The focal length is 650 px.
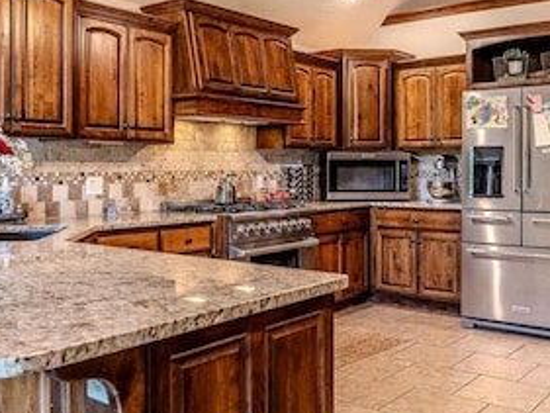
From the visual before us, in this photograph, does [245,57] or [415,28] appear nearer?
[245,57]

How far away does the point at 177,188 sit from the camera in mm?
5000

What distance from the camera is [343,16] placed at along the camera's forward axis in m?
5.91

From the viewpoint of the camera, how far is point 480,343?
4552mm

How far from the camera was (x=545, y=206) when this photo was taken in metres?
4.53

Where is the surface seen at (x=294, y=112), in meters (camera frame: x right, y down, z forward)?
(0.17, -0.78, 5.30)

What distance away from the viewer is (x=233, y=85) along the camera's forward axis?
4698mm

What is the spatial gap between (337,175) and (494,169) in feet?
5.36

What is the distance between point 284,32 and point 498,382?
3.08 metres

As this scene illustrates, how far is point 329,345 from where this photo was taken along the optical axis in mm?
1916

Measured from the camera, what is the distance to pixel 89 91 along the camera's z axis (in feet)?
13.1

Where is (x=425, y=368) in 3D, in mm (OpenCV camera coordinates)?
(928, 989, 3988)

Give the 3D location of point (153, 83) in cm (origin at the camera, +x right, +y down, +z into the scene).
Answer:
(-82, -84, 438)

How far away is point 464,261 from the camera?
495 centimetres

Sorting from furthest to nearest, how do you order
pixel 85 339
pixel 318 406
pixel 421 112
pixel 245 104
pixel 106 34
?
pixel 421 112, pixel 245 104, pixel 106 34, pixel 318 406, pixel 85 339

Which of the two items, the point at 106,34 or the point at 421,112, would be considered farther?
the point at 421,112

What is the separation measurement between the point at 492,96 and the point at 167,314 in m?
3.91

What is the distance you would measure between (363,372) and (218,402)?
250 cm

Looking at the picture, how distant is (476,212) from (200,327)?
3800mm

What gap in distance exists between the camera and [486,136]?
475 cm

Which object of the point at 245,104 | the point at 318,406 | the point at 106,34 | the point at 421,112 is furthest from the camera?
the point at 421,112

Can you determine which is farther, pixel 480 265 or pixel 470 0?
pixel 470 0

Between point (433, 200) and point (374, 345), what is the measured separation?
1.89 metres
